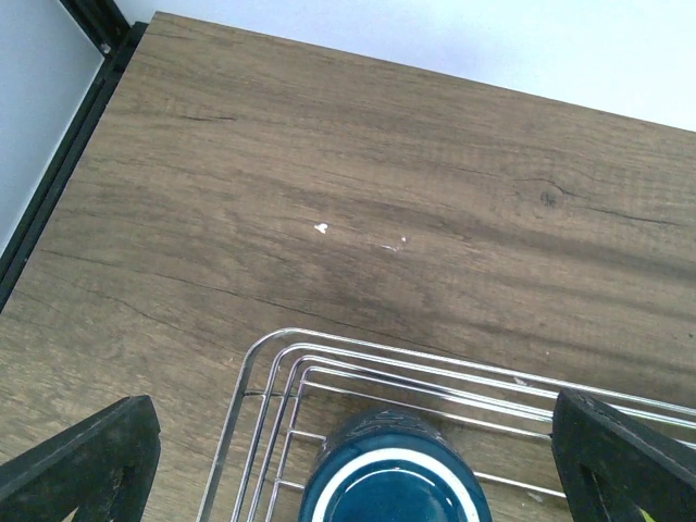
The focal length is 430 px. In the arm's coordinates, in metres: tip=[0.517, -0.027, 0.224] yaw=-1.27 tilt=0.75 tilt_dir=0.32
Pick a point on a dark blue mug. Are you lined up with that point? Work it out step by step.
Dark blue mug: at (387, 467)
Where the gripper would land if it went straight down: (359, 409)
Offset right in the picture ≈ 0.012 m
Offset up in the picture ≈ -0.022 m
Picture right, in the arm's axes = (cos(yaw), sin(yaw)) = (cos(-1.27), sin(-1.27)) = (0.296, -0.955)
Picture up, in the arm's axes = (-sin(yaw), cos(yaw)) = (0.955, 0.296)
Move = offset right · picture right + offset up · picture up = 0.012 · (0.296, -0.955) + (-0.022) · (0.955, 0.296) = (-0.017, -0.018) m
New position = tip + move = (0.517, -0.027) + (-0.017, -0.018) = (0.500, -0.045) m
Length of the move = √((-0.017)² + (-0.018)²) = 0.025 m
Lined up (within 0.02 m)? 0.025 ≥ 0.02, so no
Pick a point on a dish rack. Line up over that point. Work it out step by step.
Dish rack: at (302, 380)
Where the gripper would land if it went straight down: (359, 409)
Offset right in the picture ≈ -0.037 m
Offset up in the picture ≈ 0.019 m
Picture right, in the arm's axes = (cos(yaw), sin(yaw)) = (cos(-1.27), sin(-1.27)) = (0.296, -0.955)
Picture up, in the arm's axes = (-sin(yaw), cos(yaw)) = (0.955, 0.296)
Move = offset right · picture right + offset up · picture up = -0.037 · (0.296, -0.955) + 0.019 · (0.955, 0.296) = (0.007, 0.041) m
New position = tip + move = (0.517, -0.027) + (0.007, 0.041) = (0.524, 0.014) m
Length of the move = √(0.007² + 0.041²) = 0.042 m
Lined up to begin with (within 0.02 m)? 0.042 ≥ 0.02, so no
